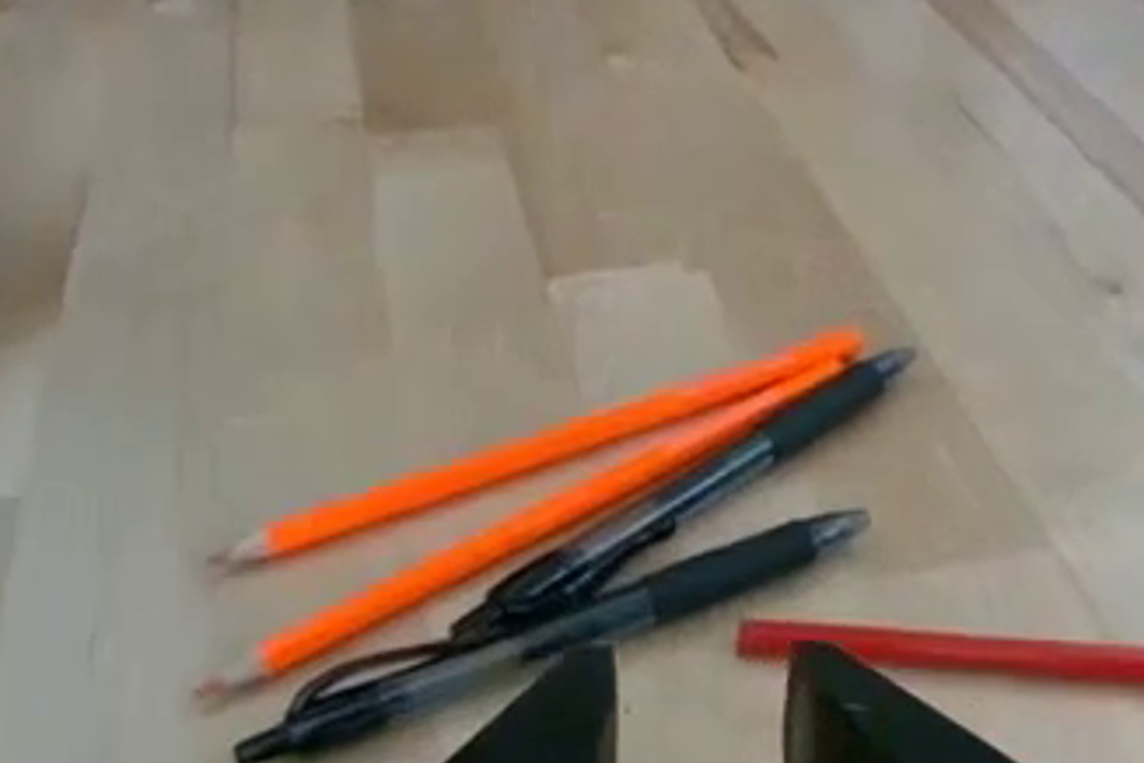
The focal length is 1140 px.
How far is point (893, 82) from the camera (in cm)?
41.5
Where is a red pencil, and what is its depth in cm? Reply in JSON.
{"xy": [1054, 659], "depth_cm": 22.9}
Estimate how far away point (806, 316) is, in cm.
31.7
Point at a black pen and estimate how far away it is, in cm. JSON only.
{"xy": [565, 575], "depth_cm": 24.3}
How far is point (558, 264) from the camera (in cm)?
33.8
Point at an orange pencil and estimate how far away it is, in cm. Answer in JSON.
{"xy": [285, 649], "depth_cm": 23.5}
